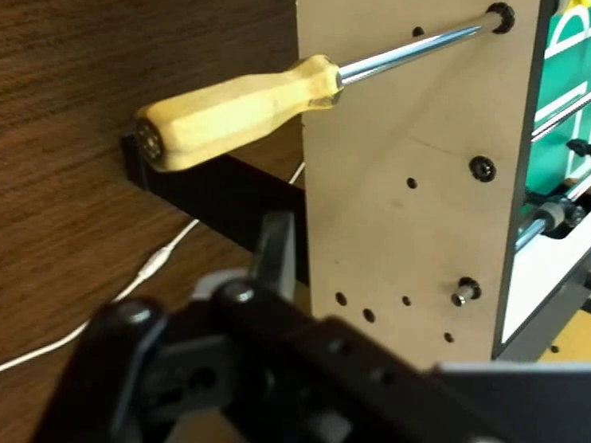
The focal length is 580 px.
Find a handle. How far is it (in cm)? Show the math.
Location: (205, 122)
Opposite edges: (229, 80), (250, 141)
Apparent size = √((250 − 229)² + (141 − 80)²) = 65 px
Actual size ≈ 3.5 cm
Distance from the camera = focal length × actual size / apparent size = 580 × 3.5 / 65 = 31.2 cm
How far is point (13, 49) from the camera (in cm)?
103.1
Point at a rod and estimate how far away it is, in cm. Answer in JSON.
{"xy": [364, 68], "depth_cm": 38.6}
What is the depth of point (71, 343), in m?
1.292
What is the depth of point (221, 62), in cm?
136.4
